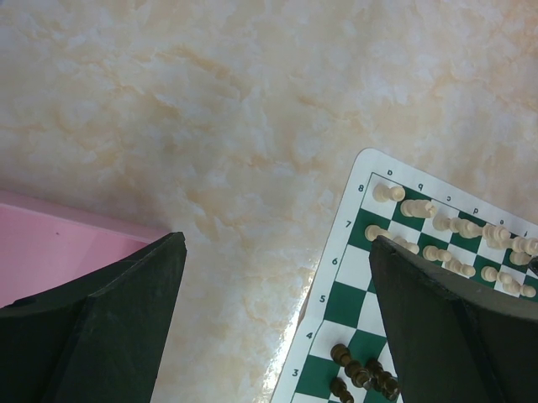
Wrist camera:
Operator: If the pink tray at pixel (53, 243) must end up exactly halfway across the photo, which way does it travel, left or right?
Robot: Right.
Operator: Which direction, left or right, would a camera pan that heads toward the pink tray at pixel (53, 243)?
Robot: Left.
